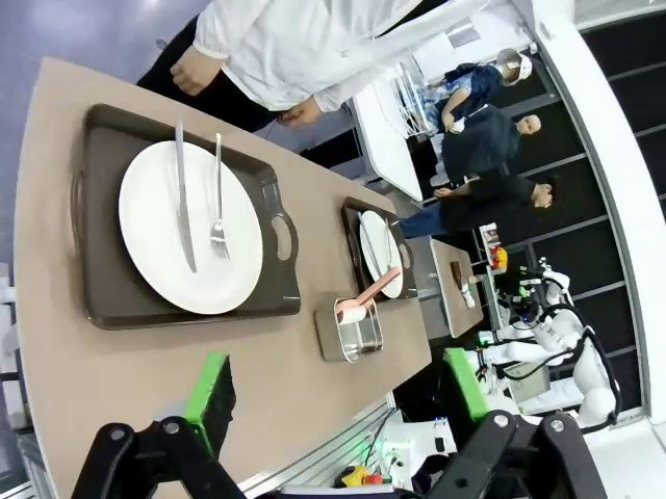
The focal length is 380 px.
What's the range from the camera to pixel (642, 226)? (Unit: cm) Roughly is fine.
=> 303 cm
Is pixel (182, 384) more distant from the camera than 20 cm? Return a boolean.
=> true
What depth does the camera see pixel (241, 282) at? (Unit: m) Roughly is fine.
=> 0.55 m
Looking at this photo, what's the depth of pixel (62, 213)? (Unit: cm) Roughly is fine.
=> 35 cm
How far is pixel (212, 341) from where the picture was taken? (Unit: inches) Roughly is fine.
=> 20 in
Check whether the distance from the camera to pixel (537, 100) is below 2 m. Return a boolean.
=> false
